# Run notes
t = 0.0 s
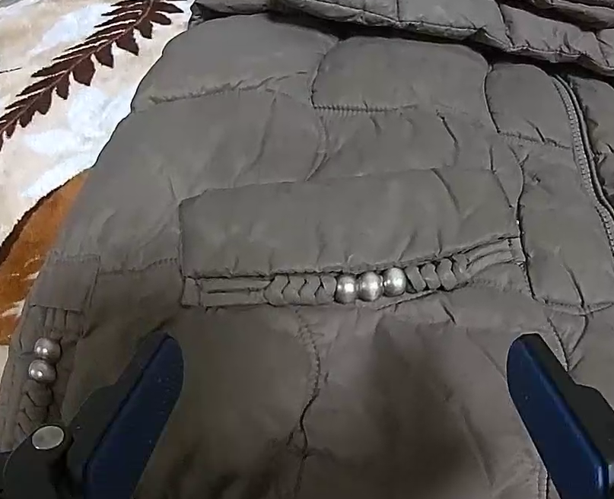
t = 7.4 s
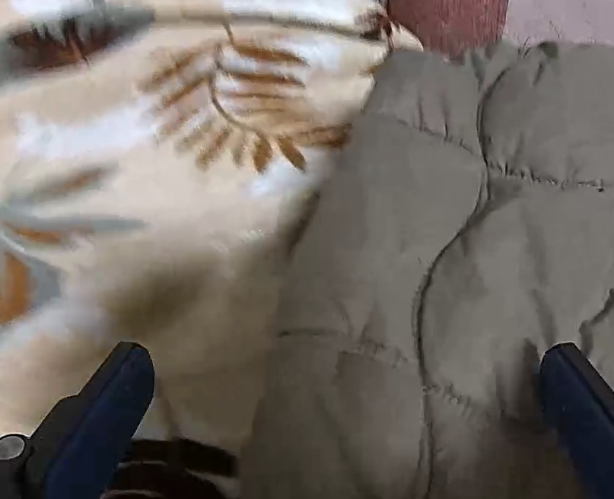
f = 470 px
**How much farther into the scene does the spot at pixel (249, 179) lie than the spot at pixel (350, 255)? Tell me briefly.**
Roughly 112 mm farther from the camera.

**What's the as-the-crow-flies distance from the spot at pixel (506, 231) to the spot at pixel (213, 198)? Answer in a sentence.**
The distance is about 161 mm.

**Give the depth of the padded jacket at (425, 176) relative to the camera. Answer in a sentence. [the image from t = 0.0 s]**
It's roughly 203 mm from the lens.

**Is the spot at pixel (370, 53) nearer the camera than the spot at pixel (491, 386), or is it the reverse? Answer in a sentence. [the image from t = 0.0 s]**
I'd say the spot at pixel (491, 386).

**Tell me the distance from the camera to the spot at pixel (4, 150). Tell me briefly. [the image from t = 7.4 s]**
Depth: 269 mm.

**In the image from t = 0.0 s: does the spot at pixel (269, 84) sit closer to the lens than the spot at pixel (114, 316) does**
Nope.

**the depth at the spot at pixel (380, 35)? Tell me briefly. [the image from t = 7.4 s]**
Somewhere near 332 mm.

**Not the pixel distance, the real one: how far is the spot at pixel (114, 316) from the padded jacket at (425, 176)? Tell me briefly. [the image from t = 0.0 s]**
Best guess: 145 mm.

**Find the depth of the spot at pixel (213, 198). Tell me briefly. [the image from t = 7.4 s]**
Depth: 248 mm.

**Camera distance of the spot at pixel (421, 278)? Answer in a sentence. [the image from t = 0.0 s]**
The depth is 182 mm.

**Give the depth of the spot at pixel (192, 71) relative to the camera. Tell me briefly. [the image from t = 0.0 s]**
Around 236 mm.

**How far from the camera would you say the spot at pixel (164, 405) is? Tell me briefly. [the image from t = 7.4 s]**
184 mm from the camera.

